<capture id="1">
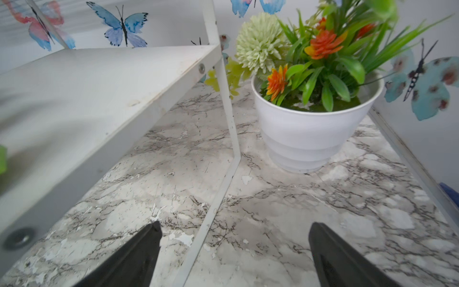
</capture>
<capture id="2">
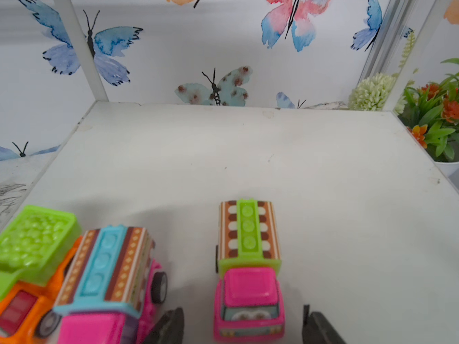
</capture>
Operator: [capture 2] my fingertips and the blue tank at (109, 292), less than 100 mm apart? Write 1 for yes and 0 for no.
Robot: 1
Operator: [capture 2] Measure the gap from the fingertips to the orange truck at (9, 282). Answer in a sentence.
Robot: The separation between the fingertips and the orange truck at (9, 282) measures 85 mm.
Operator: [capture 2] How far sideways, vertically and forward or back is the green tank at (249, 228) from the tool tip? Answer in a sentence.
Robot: Seen from the gripper's frame, the fingertips reach the green tank at (249, 228) by moving 3 mm to the right, 32 mm up and 16 mm forward.
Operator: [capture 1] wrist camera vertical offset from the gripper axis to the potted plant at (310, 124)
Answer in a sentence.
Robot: In the tool frame, the potted plant at (310, 124)'s up/down displacement from the approach line is 36 mm up.
